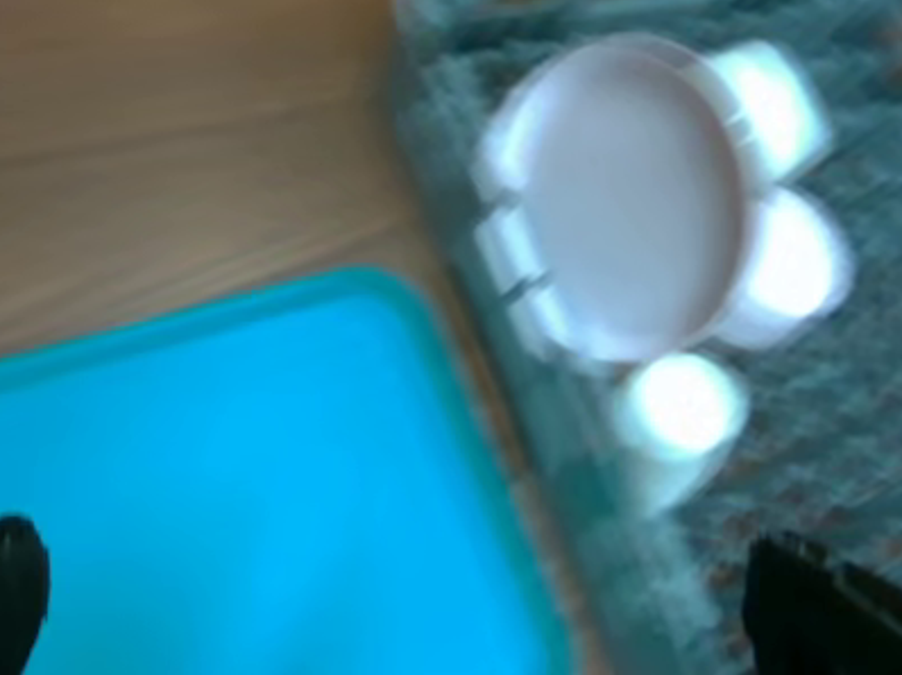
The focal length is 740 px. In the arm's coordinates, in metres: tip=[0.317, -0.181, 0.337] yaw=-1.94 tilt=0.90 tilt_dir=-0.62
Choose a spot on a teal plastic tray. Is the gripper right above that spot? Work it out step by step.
Teal plastic tray: at (239, 454)
Where the gripper would land: (204, 596)
Error right in the image ≈ 0.011 m
Error up in the image ≈ 0.077 m
Image right, in the arm's axes = (cos(yaw), sin(yaw)) = (cos(-1.94), sin(-1.94)) = (-0.361, -0.933)
Image up, in the arm's axes = (-sin(yaw), cos(yaw)) = (0.933, -0.361)
Move = error right × image right + error up × image up = 0.011 × (-0.361, -0.933) + 0.077 × (0.933, -0.361) = (0.068, -0.038) m
Goal = tip + move = (0.317, -0.181) + (0.068, -0.038) = (0.385, -0.219) m
Length of the move = √(0.068² + (-0.038)²) = 0.078 m
Lined up (within 0.02 m)? 0.078 ≥ 0.02, so no
